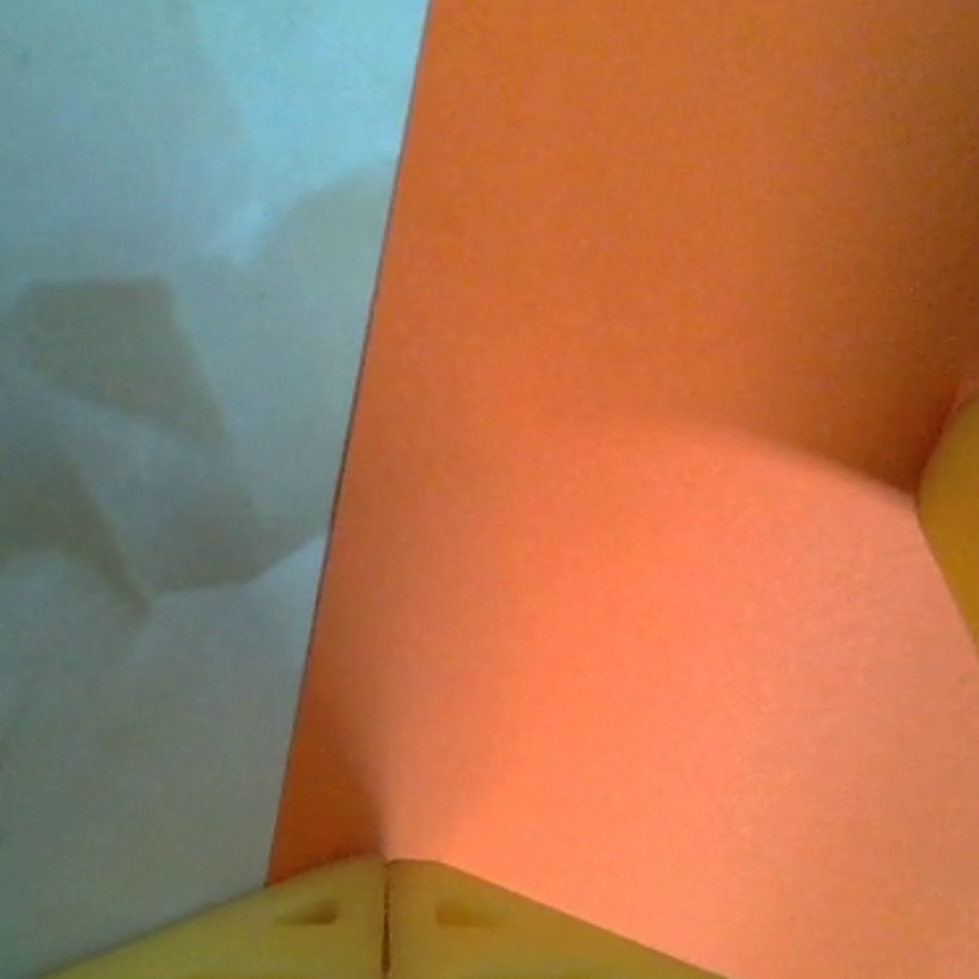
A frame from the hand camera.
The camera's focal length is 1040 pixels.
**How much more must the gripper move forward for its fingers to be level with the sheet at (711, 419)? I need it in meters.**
0.016 meters

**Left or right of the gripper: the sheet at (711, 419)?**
right

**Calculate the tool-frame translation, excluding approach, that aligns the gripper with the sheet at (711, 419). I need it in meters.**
0.028 meters to the right / 0.041 meters up

